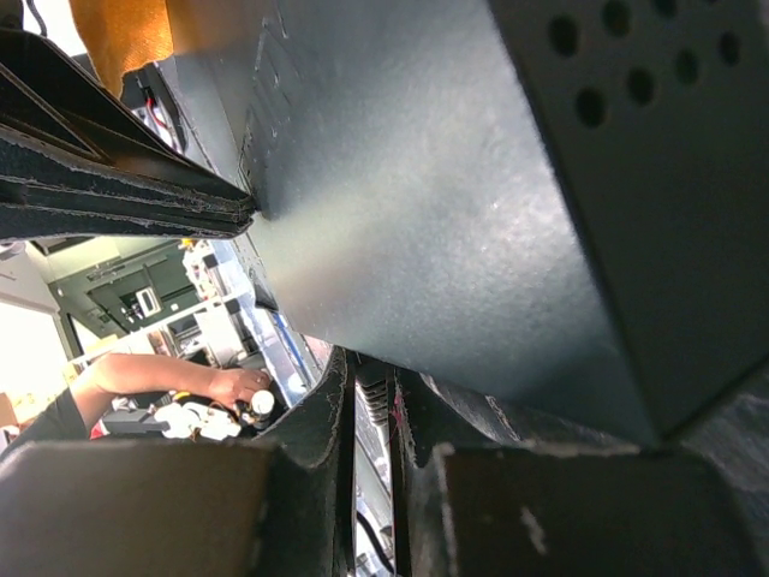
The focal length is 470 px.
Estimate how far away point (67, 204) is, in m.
0.109
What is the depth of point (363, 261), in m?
0.080
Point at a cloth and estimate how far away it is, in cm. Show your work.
Location: (124, 33)
Edges: (86, 50), (170, 35)
Size in the image = √((170 - 86)² + (50 - 35)²) = 85 px
True size ≈ 2.3 cm
Distance = focal length · true size / size in the image = 470 · 2.3 / 85 = 12.7 cm
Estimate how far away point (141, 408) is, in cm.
102.6
